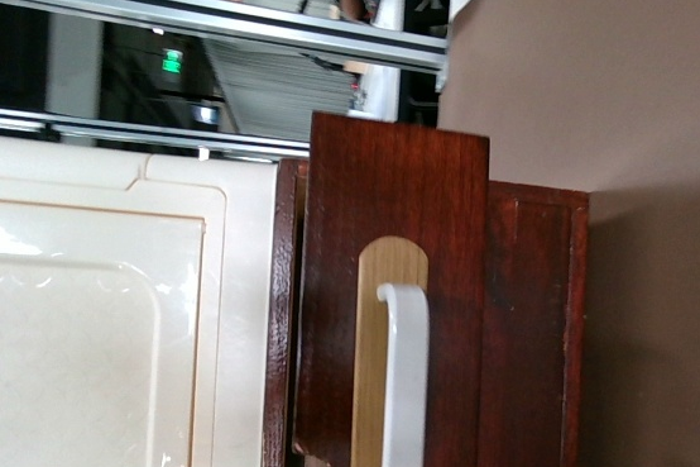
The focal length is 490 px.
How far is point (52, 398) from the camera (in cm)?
27.5
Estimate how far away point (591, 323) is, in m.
0.32
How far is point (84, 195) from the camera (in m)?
0.28
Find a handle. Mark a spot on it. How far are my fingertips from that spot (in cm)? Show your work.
Where the fingertips would meet: at (371, 462), depth ≈ 16.3 cm
Handle: at (408, 311), depth ≈ 17.5 cm
Ahead = object depth − fingertip depth = 17.5 − 16.3 = 1.2 cm
Right of the fingertips ≈ 1.2 cm
Down from the fingertips ≈ -5.0 cm
Straight-line distance = √(ahead² + right² + down²) = √(1.2² + 1.2² + (-5.0)²) = 5.3 cm
